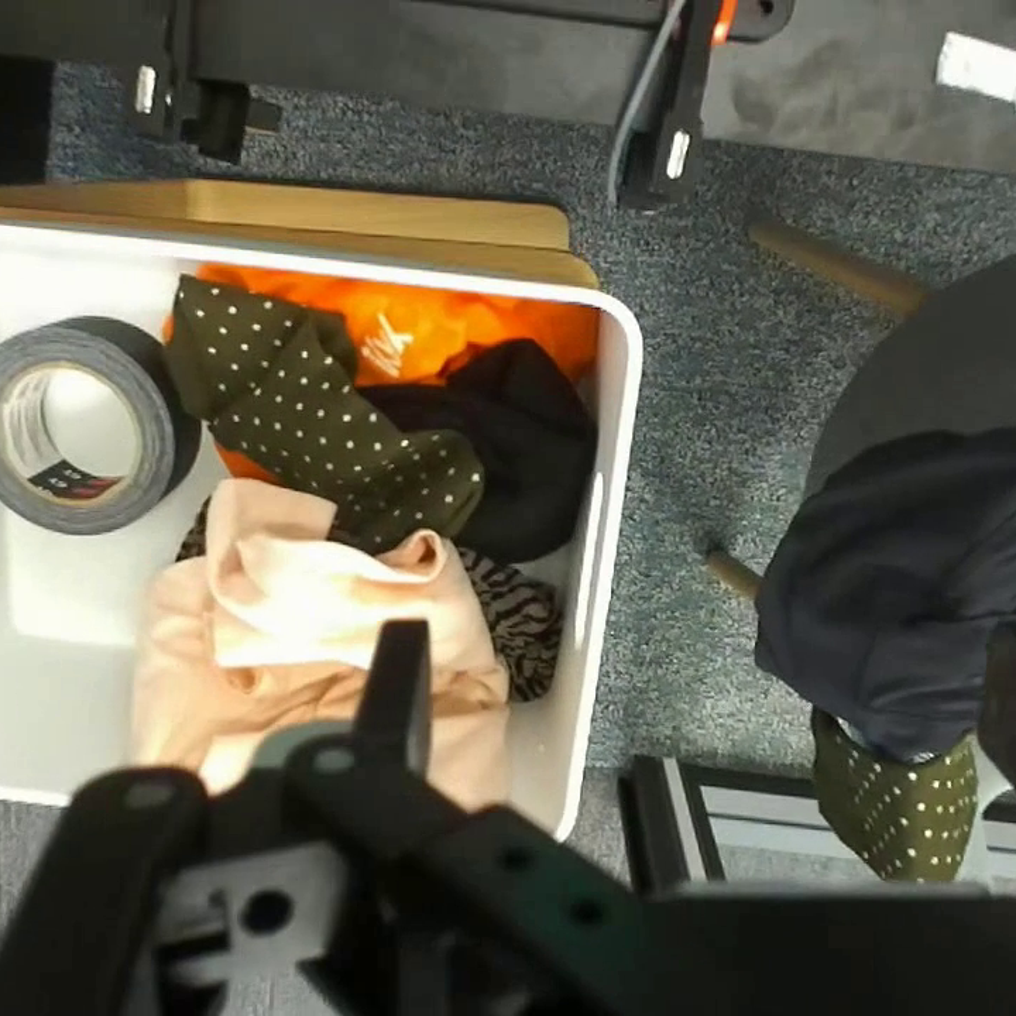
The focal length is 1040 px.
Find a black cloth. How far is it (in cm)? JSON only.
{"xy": [508, 404], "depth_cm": 55.5}
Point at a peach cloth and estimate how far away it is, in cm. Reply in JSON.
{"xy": [270, 611], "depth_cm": 55.0}
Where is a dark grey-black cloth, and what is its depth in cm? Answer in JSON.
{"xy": [929, 552], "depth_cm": 51.1}
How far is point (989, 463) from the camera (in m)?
0.50
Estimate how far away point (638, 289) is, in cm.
124.2
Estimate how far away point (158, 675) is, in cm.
58.9
